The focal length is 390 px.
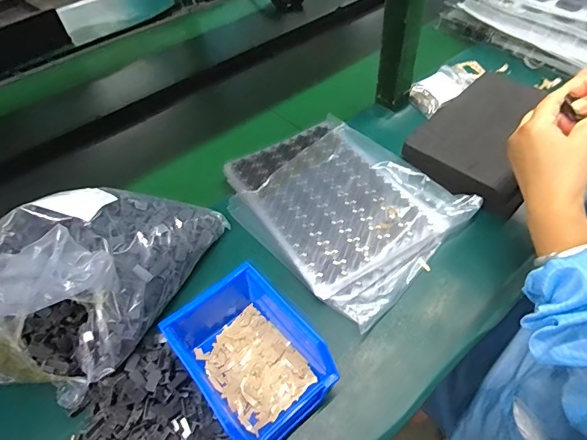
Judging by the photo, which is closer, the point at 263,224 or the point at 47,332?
the point at 47,332

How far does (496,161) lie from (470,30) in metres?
0.47

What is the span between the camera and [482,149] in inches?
21.40

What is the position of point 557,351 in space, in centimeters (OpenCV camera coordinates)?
(23.6, 11.8, 35.5)

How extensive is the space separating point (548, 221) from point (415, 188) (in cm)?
18.6

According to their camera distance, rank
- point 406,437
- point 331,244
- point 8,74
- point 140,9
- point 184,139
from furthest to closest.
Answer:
point 140,9, point 406,437, point 8,74, point 184,139, point 331,244

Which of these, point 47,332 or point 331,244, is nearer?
point 47,332

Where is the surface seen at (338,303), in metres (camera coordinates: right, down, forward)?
(0.051, 0.094, 0.447)

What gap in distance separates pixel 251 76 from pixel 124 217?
0.48m

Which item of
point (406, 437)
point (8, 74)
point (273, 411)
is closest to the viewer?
point (273, 411)

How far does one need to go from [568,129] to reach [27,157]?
0.80 metres

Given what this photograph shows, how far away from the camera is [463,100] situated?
62.5cm

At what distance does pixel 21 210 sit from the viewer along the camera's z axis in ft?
1.25

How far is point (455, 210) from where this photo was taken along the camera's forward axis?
51.0 centimetres

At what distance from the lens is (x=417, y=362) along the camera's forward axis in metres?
0.41

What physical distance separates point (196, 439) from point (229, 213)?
273mm

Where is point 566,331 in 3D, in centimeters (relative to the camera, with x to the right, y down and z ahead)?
(24.6, 10.0, 35.7)

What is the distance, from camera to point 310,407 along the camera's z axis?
14.45 inches

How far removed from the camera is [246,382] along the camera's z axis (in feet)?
1.30

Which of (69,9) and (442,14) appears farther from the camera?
(69,9)

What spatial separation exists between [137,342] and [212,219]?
16.9cm

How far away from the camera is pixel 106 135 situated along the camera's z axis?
0.72 m

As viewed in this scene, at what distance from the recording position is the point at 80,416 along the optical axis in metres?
0.38
